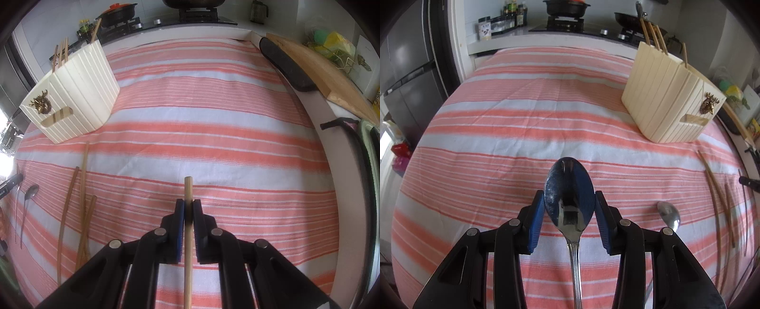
Q1. how far is the cream holder at [672, 107] from the striped tablecloth at [527, 123] in real life
Measure in meters. Just the number.
A1. 0.195

Q2. Point [665, 115] and the small spoon at [668, 214]: which one is nearer to the camera?
A2. small spoon at [668, 214]

Q3. Looking at this photo, what's the depth of the striped tablecloth at [527, 123] in meters? Just the number.
A3. 0.189

Q4. how far away is the small spoon at [668, 214] from point [589, 165]
Measure in meters. Just the number.
A4. 0.111

Q5. quick q: point [588, 264] farther from cam than the cream holder at [672, 107]? Write 1 for yes and 0 for no.
A5. 0

